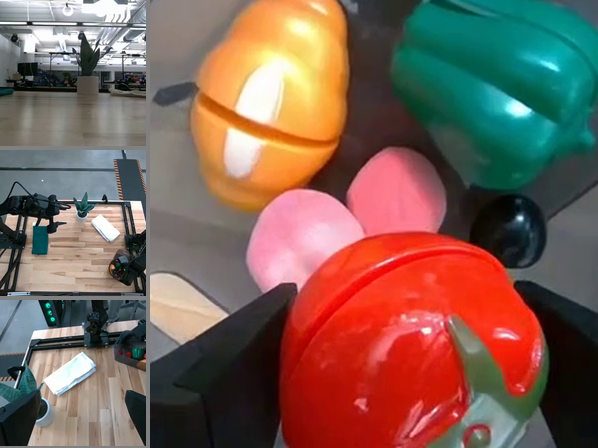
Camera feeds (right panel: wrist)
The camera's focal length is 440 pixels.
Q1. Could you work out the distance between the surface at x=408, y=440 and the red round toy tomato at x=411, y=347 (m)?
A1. 0.015 meters

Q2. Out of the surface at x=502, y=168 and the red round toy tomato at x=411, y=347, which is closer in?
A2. The red round toy tomato at x=411, y=347

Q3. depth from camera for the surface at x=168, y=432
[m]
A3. 0.049 meters

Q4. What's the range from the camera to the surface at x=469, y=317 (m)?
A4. 0.075 meters

